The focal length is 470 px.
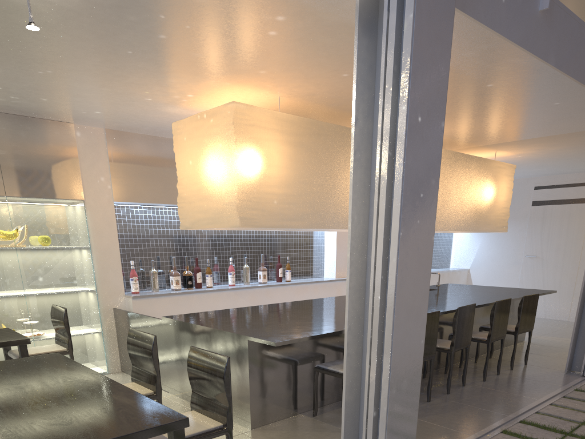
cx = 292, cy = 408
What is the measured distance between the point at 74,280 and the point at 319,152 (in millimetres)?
1361

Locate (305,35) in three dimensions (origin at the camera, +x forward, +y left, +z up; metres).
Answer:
(1.28, -0.04, 1.02)

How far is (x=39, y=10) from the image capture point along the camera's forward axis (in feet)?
3.72

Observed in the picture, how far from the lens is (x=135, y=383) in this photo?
1676mm

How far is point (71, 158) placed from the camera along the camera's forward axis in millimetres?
2252

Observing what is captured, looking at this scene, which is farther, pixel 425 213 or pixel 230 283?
pixel 230 283

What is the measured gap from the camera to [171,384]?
226 centimetres

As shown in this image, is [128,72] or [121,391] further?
[128,72]

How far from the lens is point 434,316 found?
6.56 ft

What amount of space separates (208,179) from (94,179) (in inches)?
33.5

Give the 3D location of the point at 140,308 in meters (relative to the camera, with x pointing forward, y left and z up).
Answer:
(2.59, 0.84, 0.55)

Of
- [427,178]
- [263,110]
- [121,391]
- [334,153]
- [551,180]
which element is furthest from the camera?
[551,180]

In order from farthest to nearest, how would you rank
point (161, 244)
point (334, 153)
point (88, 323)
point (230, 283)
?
point (230, 283) → point (161, 244) → point (88, 323) → point (334, 153)

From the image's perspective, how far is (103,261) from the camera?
248 centimetres

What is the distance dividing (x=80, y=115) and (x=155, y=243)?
77 cm

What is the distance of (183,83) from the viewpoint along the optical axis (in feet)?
5.46

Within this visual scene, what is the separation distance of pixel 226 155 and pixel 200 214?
0.91ft

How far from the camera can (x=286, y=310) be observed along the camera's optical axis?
7.76 ft

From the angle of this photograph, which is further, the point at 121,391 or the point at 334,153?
the point at 334,153

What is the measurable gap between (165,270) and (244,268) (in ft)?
1.75

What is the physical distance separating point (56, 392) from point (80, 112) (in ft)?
4.92

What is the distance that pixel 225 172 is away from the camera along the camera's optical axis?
1785 mm

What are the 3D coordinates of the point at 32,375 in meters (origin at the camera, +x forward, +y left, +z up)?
(1.42, 0.79, 0.10)
